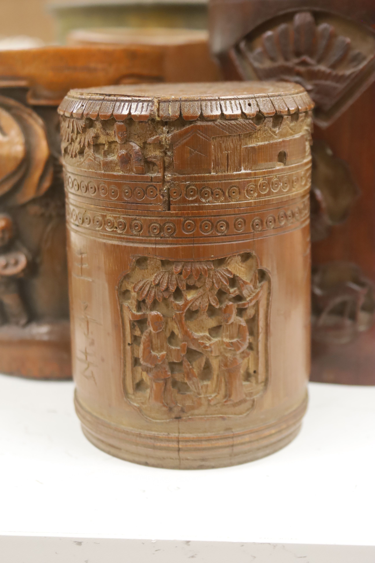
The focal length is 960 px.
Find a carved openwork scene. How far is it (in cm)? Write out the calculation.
Position in the image: (195, 335)
Endpoints: (180, 417), (208, 260)
Size in the image = √((208 - 180)² + (417 - 260)²) = 159 px
Physical size ≈ 6.5 cm
Depth = focal length · physical size / size in the image = 960 · 6.5 / 159 = 39.2 cm
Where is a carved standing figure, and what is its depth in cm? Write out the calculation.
Position in the image: (158, 359)
Endpoints: (155, 311), (163, 405)
Size in the image = √((163 - 155)² + (405 - 311)²) = 94 px
Physical size ≈ 3.8 cm
Depth = focal length · physical size / size in the image = 960 · 3.8 / 94 = 38.8 cm
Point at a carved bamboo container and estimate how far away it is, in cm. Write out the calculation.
Position in the image: (188, 268)
Endpoints: (185, 85), (193, 468)
Size in the image = √((193 - 185)² + (468 - 85)²) = 383 px
Physical size ≈ 15.4 cm
Depth = focal length · physical size / size in the image = 960 · 15.4 / 383 = 38.6 cm
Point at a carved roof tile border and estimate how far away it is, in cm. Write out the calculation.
Position in the image: (184, 107)
Endpoints: (58, 110), (312, 105)
Size in the image = √((312 - 58)² + (110 - 105)²) = 254 px
Physical size ≈ 9.7 cm
Depth = focal length · physical size / size in the image = 960 · 9.7 / 254 = 36.7 cm
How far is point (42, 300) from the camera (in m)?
0.477
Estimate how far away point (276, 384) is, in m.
0.405
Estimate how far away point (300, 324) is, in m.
0.414
